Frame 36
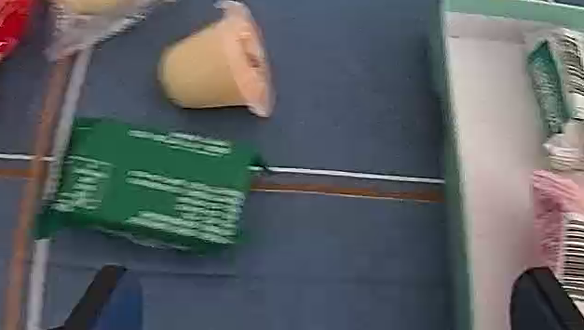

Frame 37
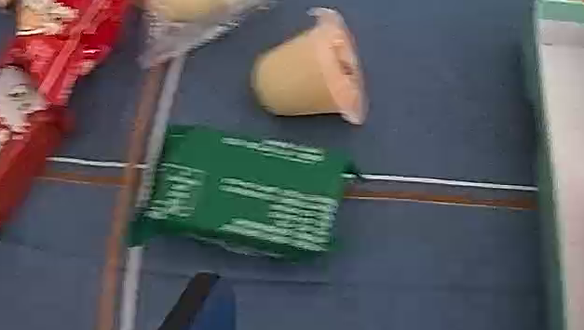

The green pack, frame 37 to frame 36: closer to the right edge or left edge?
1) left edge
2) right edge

1

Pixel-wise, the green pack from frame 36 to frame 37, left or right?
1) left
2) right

2

